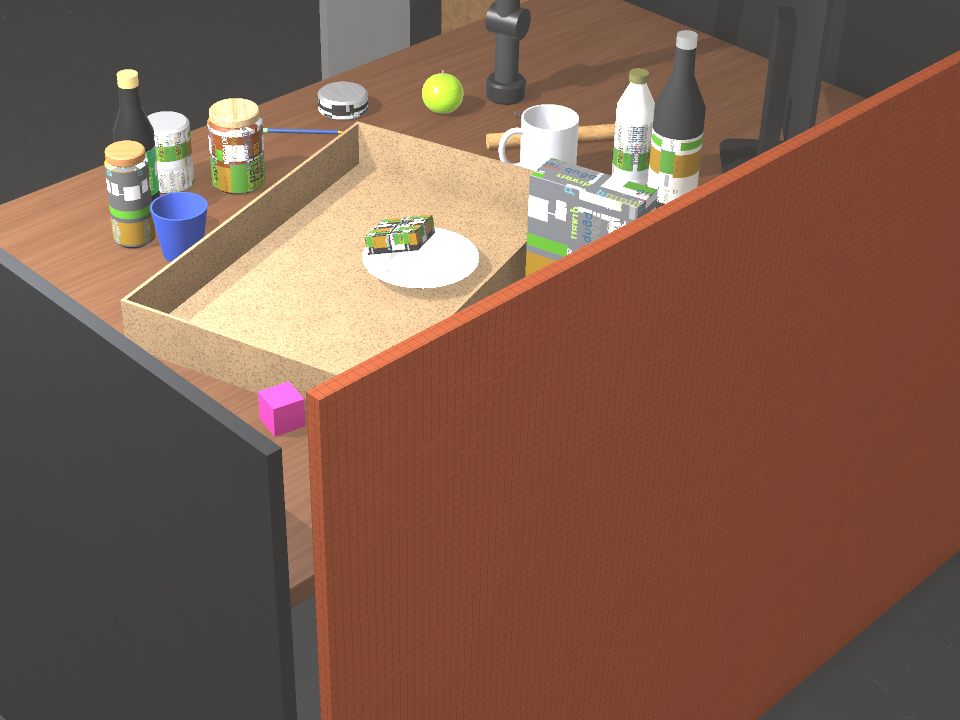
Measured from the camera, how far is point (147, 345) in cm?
229.0

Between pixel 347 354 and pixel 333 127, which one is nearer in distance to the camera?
pixel 347 354

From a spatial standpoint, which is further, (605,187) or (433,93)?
(433,93)

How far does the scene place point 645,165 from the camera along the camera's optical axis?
268.4cm

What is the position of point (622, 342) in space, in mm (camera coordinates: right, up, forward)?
(169, 21, 2014)

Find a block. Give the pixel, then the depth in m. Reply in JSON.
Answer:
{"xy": [281, 409], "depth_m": 2.140}

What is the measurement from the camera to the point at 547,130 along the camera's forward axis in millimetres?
2626

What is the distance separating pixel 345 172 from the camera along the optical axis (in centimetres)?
270.9

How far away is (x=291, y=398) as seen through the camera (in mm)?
2152

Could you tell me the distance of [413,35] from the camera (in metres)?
4.994

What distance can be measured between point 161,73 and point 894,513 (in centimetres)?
268.1

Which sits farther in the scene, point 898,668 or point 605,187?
point 898,668

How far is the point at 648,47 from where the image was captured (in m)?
3.131

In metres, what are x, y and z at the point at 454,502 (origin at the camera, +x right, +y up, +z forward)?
(-0.029, -0.160, 1.906)

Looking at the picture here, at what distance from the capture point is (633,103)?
2.623 metres

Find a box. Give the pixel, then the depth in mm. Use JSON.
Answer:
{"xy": [400, 234], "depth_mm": 2417}

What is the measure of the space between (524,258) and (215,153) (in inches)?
21.19

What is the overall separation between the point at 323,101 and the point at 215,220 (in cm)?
37.3

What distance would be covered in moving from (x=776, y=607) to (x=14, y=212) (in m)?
1.331
